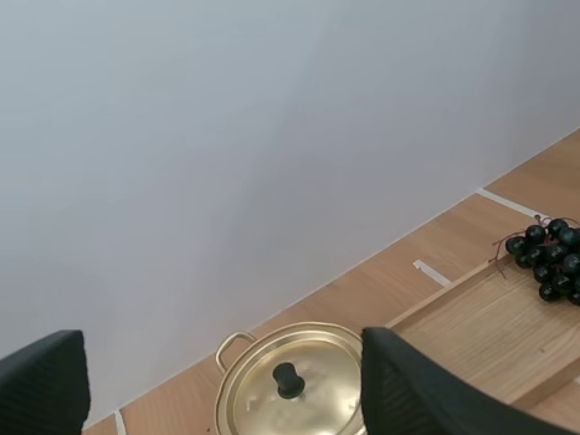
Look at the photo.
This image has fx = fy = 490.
Quick one: pixel (557,288) nearer the lens than pixel (574,201)? True or false? Answer: true
Quick one: pixel (20,164) nearer the lens than pixel (496,111)? True or false? Answer: true
How far into the scene is pixel (435,250), counting from the camera? Answer in a sentence. Answer: It's 67.6 centimeters away.
How far does the camera sit from pixel (304,269)? Answer in a sentence. Answer: The depth is 67.5 centimeters.
